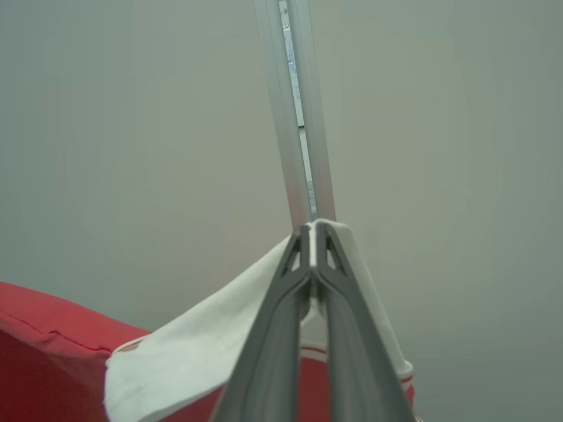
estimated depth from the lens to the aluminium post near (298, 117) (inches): 16
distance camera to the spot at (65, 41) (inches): 18
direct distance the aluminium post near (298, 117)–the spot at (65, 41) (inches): 15
